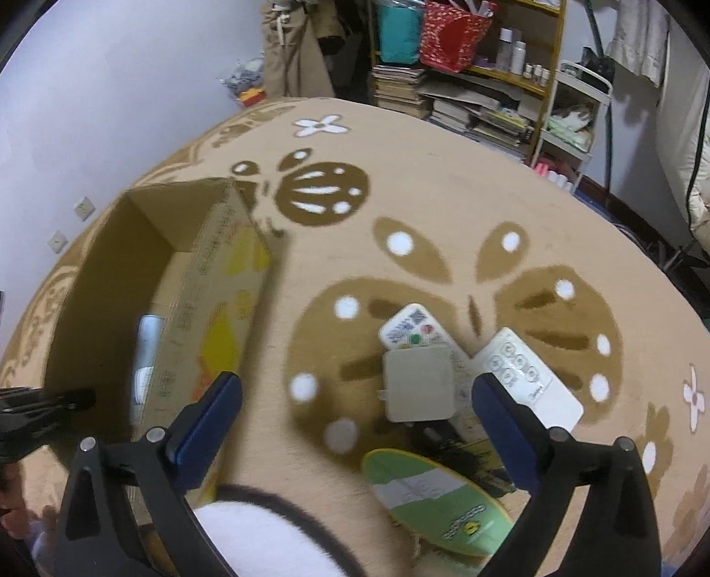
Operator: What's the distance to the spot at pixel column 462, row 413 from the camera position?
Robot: 17.8 cm.
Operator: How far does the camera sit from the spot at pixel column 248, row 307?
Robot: 23.0 cm.
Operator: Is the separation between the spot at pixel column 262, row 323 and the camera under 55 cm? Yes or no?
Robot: Yes.
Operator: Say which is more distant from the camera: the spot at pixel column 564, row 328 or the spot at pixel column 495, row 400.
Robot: The spot at pixel column 564, row 328.
